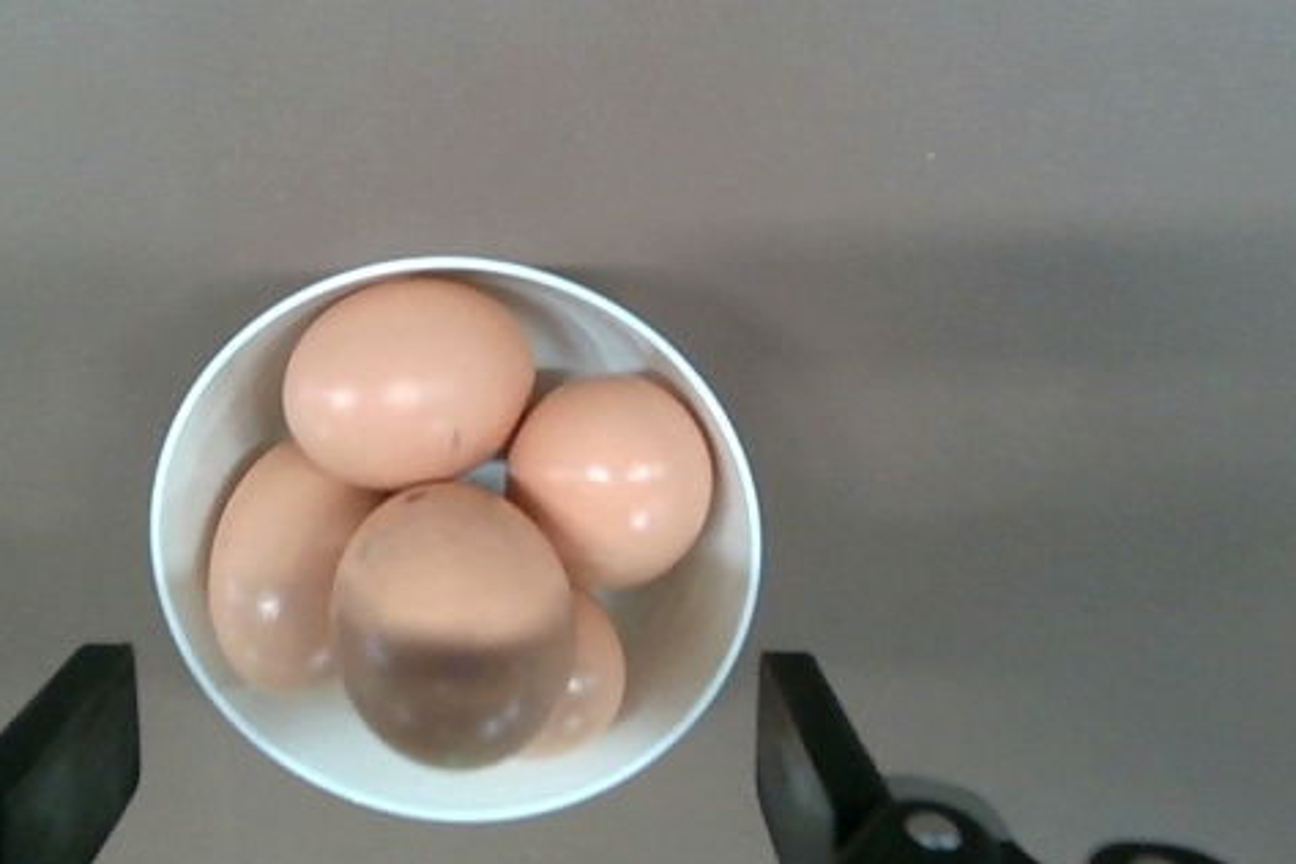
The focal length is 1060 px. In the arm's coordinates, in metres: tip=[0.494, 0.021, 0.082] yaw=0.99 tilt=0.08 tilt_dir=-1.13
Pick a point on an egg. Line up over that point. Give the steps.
Egg: at (449, 597)
Where the gripper would land: (464, 630)
Gap right in the picture ≈ -0.003 m
Gap up in the picture ≈ 0.005 m
Picture right, in the arm's axes = (cos(yaw), sin(yaw)) = (cos(0.99), sin(0.99)) = (0.549, 0.836)
Picture up, in the arm's axes = (-sin(yaw), cos(yaw)) = (-0.836, 0.549)
Move = gap right * picture right + gap up * picture up = -0.003 * (0.549, 0.836) + 0.005 * (-0.836, 0.549) = (-0.006, 0.000) m
New position = tip + move = (0.494, 0.021) + (-0.006, 0.000) = (0.488, 0.021) m
Length of the move = sqrt((-0.006)^2 + 0.000^2) = 0.006 m
Lined up to begin with (within 0.02 m)? 0.006 < 0.02, so yes
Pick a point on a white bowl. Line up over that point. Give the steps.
White bowl: at (687, 619)
Where the gripper would land: (464, 630)
Gap right in the picture ≈ 0.041 m
Gap up in the picture ≈ -0.019 m
Picture right, in the arm's axes = (cos(yaw), sin(yaw)) = (cos(0.99), sin(0.99)) = (0.549, 0.836)
Picture up, in the arm's axes = (-sin(yaw), cos(yaw)) = (-0.836, 0.549)
Move = gap right * picture right + gap up * picture up = 0.041 * (0.549, 0.836) + (-0.019) * (-0.836, 0.549) = (0.038, 0.024) m
New position = tip + move = (0.494, 0.021) + (0.038, 0.024) = (0.532, 0.045) m
Length of the move = sqrt(0.038^2 + 0.024^2) = 0.045 m
Lined up to begin with (within 0.02 m)? 0.045 >= 0.02, so no
